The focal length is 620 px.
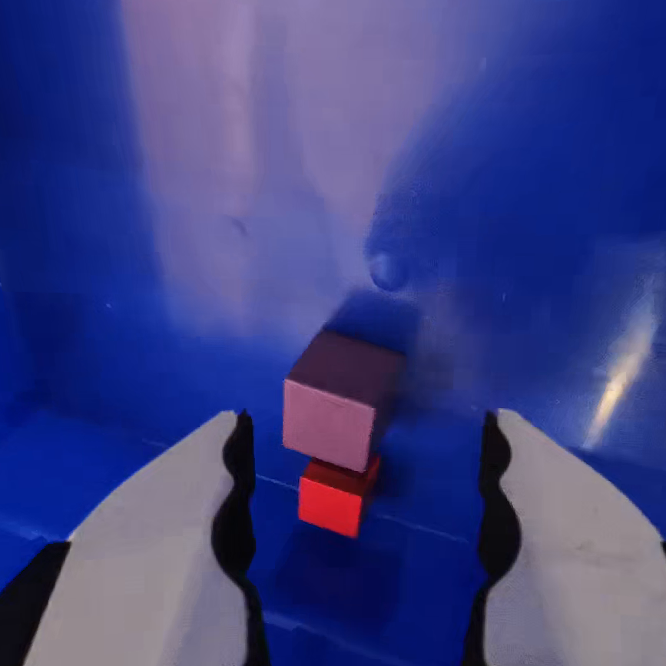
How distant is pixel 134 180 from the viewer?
0.18 metres

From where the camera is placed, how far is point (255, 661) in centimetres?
6.6

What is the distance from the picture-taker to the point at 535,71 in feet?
0.43

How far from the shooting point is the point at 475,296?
157mm

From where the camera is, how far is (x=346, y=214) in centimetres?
16.0

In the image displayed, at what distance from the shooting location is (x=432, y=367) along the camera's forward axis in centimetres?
17.2
